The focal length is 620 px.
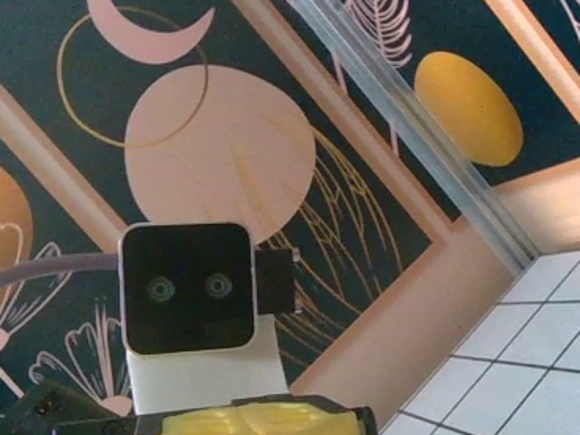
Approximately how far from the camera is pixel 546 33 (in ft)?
2.097

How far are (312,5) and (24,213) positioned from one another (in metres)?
0.469

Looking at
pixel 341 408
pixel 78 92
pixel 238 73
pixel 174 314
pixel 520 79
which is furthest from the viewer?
pixel 238 73

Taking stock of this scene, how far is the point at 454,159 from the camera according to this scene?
2.916 feet

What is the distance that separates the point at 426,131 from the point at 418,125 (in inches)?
0.57

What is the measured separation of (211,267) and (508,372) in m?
0.558

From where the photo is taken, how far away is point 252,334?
0.653 feet

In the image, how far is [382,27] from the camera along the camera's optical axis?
837 millimetres

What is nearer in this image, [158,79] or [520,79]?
[520,79]

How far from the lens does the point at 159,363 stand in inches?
7.73

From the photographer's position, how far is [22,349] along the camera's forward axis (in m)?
0.733

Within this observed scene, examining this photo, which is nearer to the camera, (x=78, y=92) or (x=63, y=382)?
(x=63, y=382)

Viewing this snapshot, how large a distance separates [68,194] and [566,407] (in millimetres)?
603

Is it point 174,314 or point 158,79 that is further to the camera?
point 158,79

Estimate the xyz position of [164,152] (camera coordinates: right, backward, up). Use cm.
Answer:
(-16.1, -81.3, 8.4)

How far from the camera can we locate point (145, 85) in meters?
0.819

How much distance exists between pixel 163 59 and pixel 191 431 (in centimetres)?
75.0

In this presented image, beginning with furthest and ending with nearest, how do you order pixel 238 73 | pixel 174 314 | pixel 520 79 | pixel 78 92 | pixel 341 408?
1. pixel 238 73
2. pixel 78 92
3. pixel 520 79
4. pixel 174 314
5. pixel 341 408

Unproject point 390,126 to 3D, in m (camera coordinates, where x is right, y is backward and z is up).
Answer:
(0.145, -0.900, 0.130)

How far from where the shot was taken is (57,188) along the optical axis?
772 mm

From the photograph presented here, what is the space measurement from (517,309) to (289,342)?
29.7cm

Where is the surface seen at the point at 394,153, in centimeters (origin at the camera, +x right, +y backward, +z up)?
(15.1, -89.5, 9.1)

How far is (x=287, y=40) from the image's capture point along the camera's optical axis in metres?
0.879
